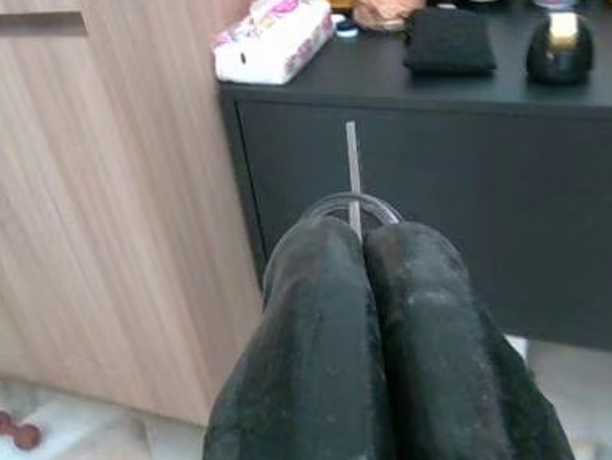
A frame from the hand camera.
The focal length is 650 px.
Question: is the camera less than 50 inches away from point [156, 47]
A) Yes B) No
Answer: A

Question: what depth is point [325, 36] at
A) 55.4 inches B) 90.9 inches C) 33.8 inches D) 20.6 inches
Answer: C

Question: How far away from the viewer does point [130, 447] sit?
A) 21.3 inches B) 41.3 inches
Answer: B

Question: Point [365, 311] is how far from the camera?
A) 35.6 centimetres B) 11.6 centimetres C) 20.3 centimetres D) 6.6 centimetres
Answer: D

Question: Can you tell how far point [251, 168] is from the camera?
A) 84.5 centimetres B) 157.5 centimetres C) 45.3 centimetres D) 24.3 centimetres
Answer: A

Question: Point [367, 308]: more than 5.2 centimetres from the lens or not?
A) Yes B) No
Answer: A

